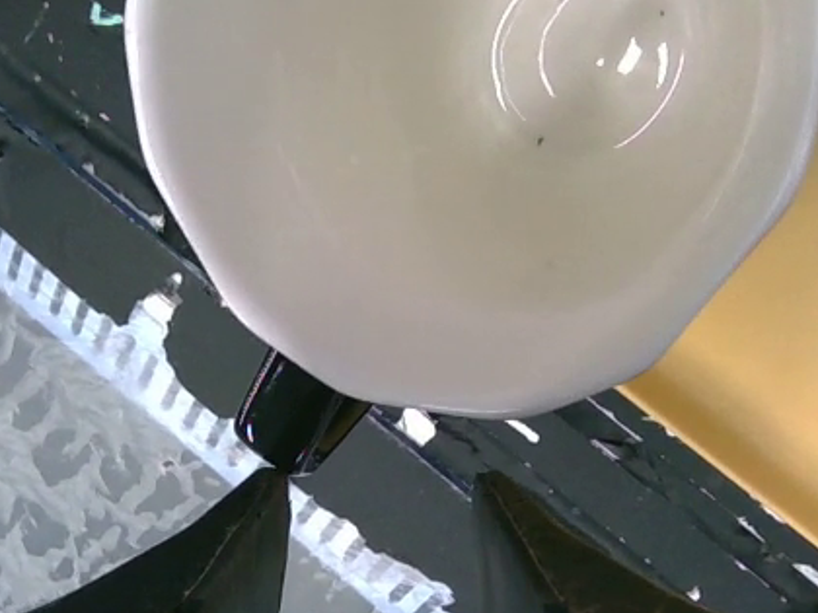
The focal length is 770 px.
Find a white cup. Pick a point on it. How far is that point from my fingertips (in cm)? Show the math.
Where the fingertips would meet: at (379, 485), depth ≈ 14.9 cm
White cup: at (464, 156), depth ≈ 12.0 cm
Forward = object depth − fingertip depth = 12.0 − 14.9 = -2.9 cm
Right of the fingertips ≈ 1.4 cm
Down from the fingertips ≈ -5.5 cm
Distance = √(forward² + right² + down²) = √((-2.9)² + 1.4² + (-5.5)²) = 6.4 cm
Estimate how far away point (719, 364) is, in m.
0.196
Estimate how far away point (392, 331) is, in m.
0.112
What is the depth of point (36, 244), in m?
0.276
